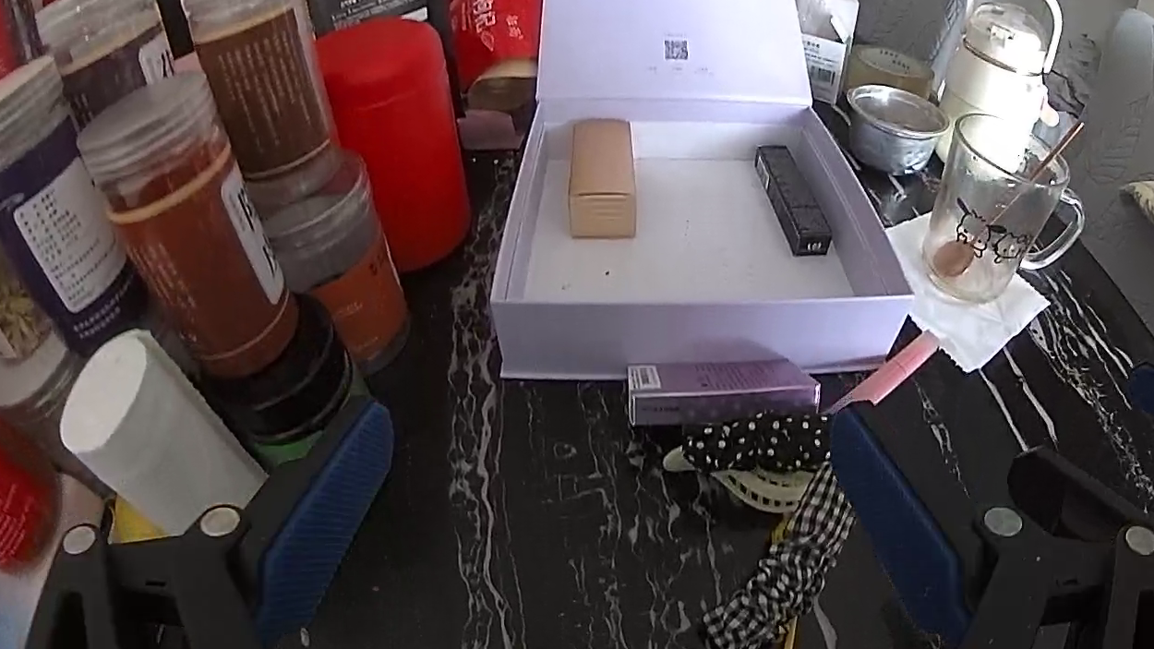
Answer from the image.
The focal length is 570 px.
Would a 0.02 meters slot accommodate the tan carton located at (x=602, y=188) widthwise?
No

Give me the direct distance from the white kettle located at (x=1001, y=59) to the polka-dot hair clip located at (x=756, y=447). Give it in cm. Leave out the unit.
39.2

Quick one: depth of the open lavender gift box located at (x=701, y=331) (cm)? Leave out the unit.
28.0

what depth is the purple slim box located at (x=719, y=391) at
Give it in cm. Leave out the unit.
24.8

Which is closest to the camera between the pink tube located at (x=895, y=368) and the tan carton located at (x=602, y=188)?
pink tube

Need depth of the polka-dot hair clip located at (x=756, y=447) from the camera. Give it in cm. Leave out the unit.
22.3

